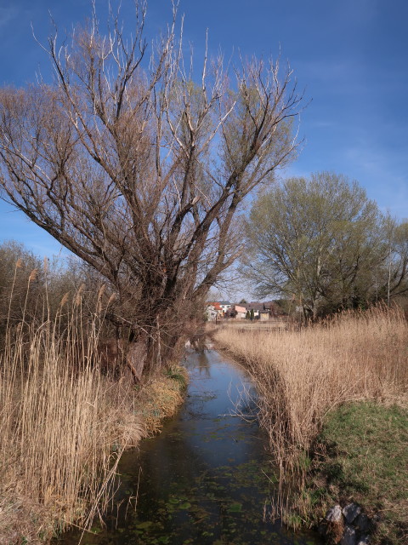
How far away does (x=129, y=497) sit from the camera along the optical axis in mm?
4750

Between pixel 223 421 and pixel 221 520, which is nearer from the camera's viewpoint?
pixel 221 520

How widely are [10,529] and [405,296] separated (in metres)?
24.5

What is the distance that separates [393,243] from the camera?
82.8ft

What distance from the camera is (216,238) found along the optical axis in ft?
28.7

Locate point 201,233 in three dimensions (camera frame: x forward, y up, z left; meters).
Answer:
(8.20, 0.75, 0.06)

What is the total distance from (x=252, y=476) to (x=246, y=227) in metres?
8.20

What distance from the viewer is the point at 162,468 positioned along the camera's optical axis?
578cm

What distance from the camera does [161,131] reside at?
825cm

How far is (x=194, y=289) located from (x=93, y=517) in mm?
6234

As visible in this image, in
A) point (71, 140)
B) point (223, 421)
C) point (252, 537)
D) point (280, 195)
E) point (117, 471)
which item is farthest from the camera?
point (280, 195)

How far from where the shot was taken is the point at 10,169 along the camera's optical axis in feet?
23.0

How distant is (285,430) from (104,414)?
8.62 ft

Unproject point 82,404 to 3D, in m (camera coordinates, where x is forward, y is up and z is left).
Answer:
(4.32, -1.33, 1.23)

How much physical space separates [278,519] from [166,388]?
5.27m

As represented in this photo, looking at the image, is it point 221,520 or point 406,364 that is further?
point 406,364

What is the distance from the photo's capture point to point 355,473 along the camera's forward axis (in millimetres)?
4316

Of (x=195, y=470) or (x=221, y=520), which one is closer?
(x=221, y=520)

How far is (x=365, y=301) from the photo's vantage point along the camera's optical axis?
22141 mm

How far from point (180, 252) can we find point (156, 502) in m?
4.53

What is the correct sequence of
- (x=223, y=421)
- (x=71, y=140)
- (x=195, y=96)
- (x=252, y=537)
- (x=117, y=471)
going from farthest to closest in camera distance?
(x=195, y=96) > (x=223, y=421) > (x=71, y=140) > (x=117, y=471) > (x=252, y=537)

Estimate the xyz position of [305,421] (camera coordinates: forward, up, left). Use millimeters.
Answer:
(5938, -2068, -1416)

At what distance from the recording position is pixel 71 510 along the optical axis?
160 inches
